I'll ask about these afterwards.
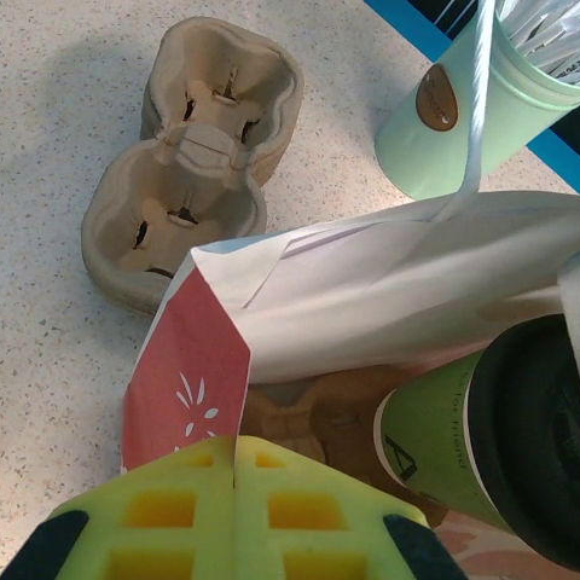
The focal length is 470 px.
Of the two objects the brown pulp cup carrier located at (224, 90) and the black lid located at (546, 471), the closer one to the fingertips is the black lid.
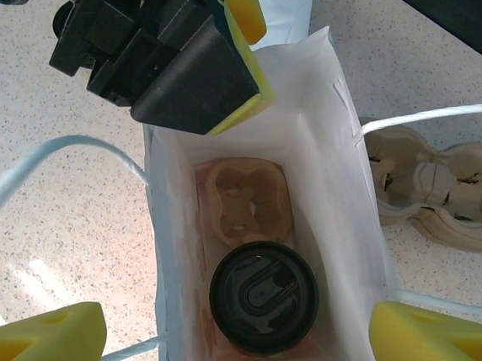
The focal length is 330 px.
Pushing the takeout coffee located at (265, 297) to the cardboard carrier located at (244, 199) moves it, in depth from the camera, farther
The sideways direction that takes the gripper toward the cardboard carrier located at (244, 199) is right.
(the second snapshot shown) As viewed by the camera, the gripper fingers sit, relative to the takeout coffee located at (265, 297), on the left.
